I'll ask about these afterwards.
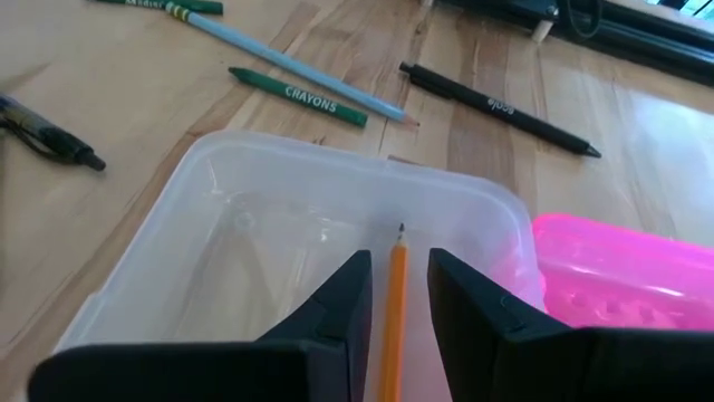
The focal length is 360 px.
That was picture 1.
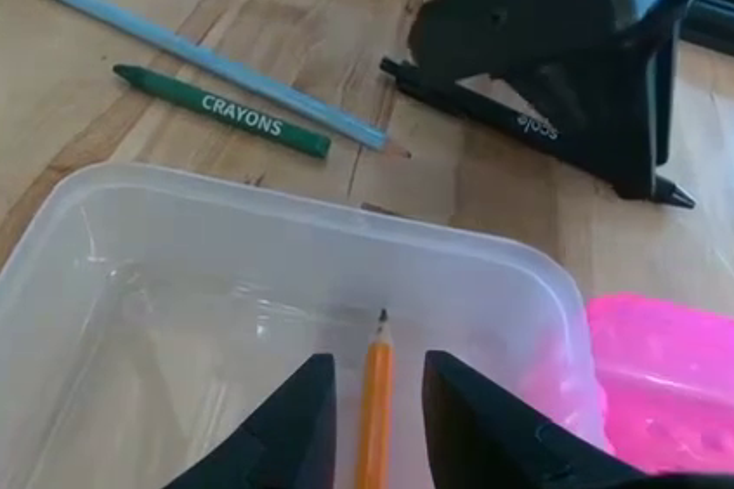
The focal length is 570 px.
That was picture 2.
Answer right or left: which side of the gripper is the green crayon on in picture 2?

left

